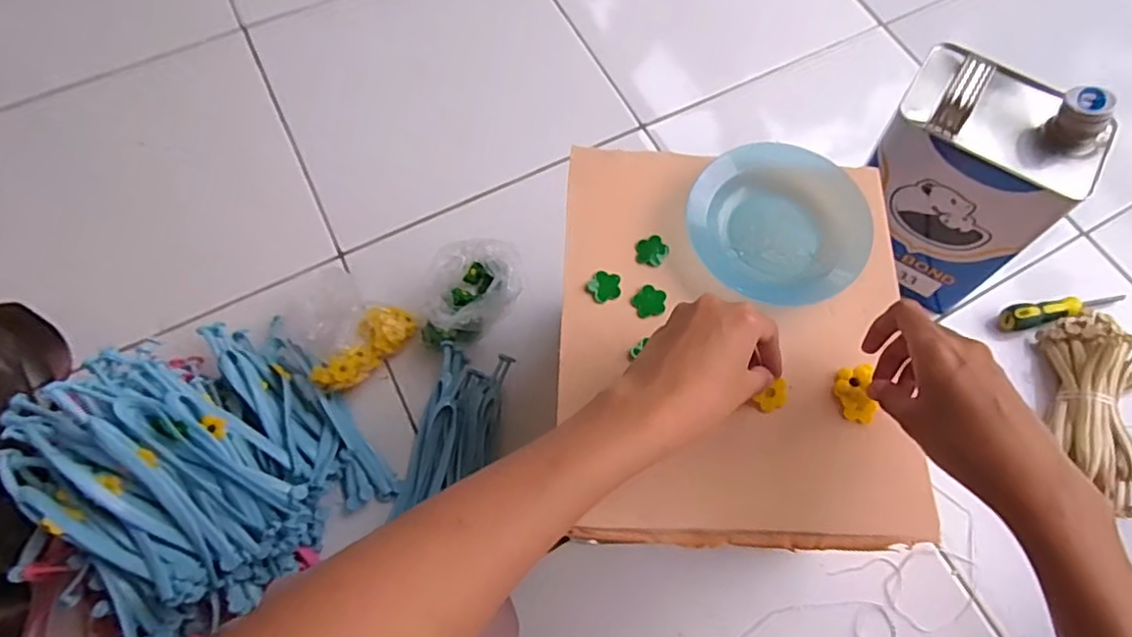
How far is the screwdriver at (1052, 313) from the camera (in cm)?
71.3
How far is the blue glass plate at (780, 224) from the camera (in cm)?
45.5
